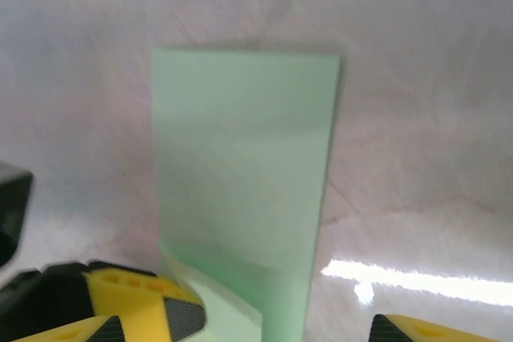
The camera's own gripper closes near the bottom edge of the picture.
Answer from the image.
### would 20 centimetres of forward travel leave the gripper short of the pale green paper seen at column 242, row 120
No

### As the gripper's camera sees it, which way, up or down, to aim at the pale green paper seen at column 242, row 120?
up

